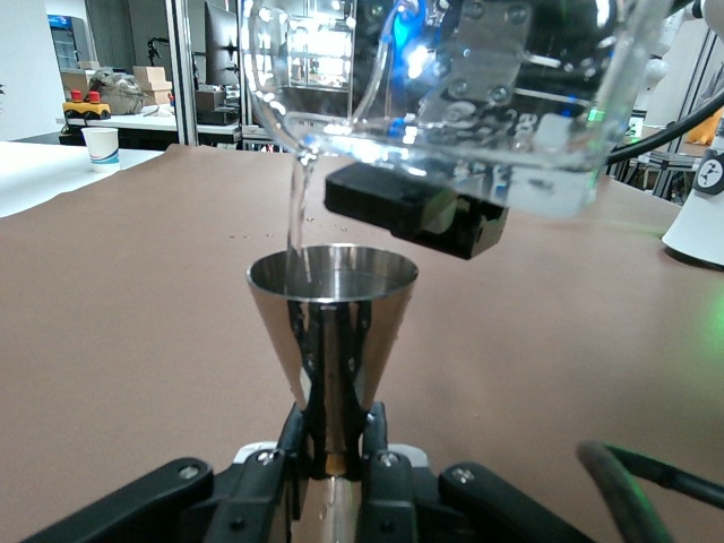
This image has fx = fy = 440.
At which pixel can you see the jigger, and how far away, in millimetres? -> [332, 328], 105 millimetres
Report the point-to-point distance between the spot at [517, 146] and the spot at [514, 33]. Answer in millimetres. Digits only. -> 28
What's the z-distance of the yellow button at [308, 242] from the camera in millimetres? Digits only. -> yellow button not visible
